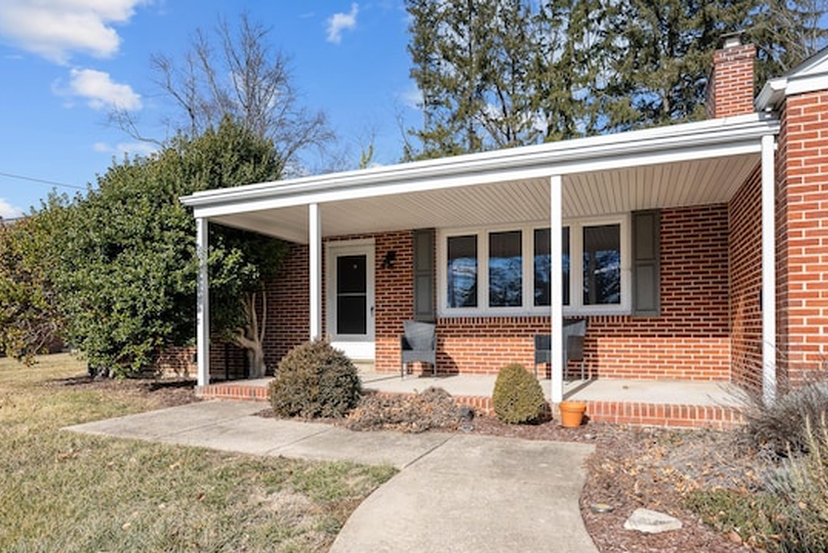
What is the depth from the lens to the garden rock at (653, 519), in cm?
280.5
